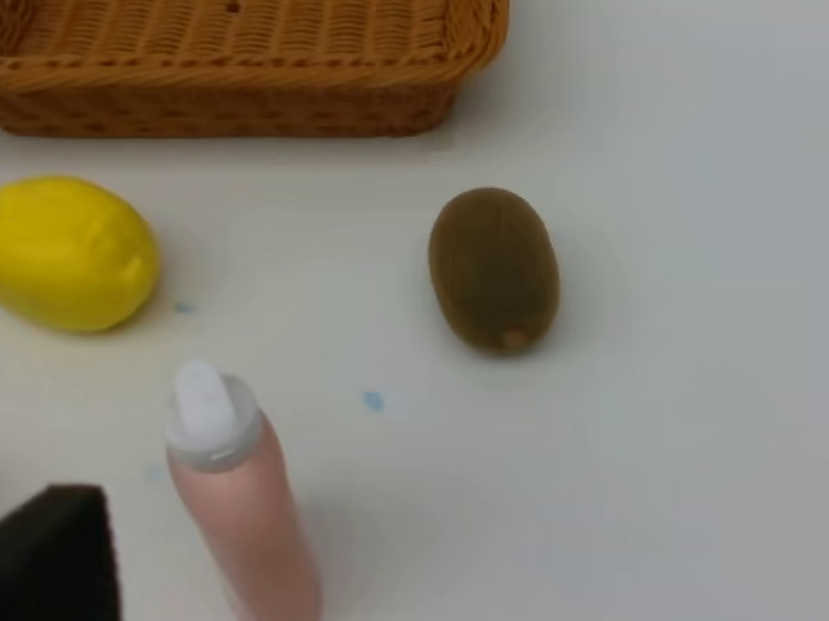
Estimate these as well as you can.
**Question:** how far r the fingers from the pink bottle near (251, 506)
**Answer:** The pink bottle near (251, 506) is 21.1 centimeters away.

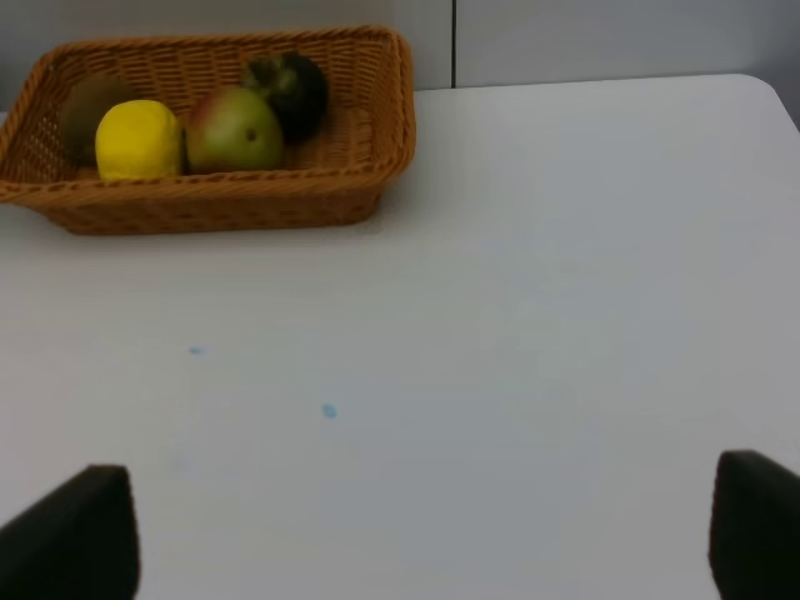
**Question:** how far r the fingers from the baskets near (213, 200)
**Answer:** The baskets near (213, 200) is 42.8 centimeters away.

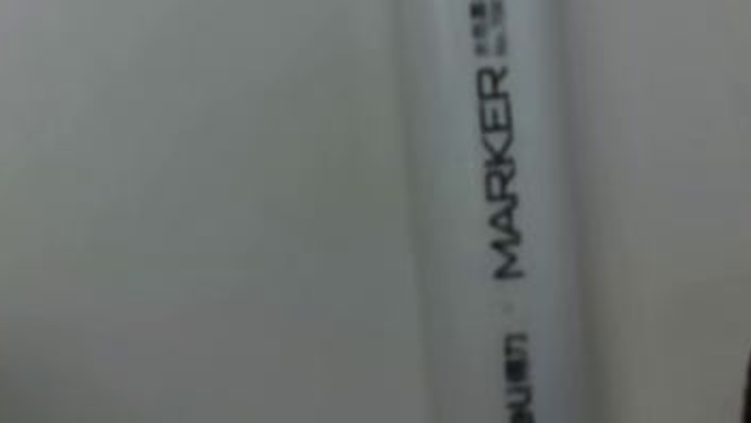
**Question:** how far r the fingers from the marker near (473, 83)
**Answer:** The marker near (473, 83) is 3.7 centimeters away.

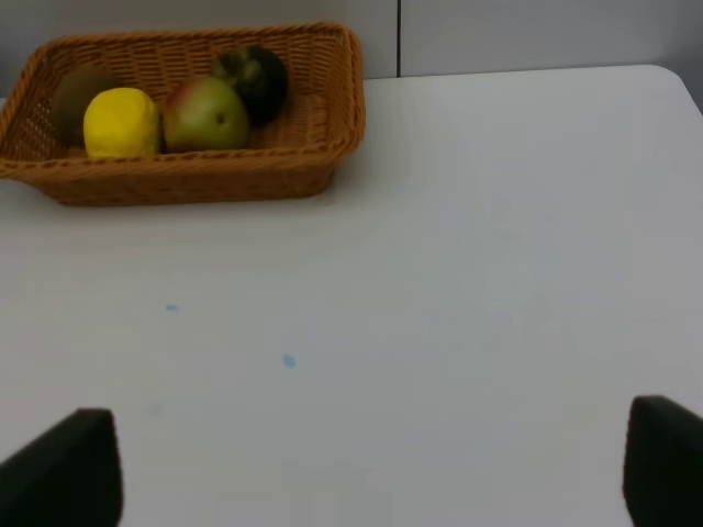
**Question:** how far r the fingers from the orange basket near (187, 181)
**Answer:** The orange basket near (187, 181) is 43.6 centimeters away.

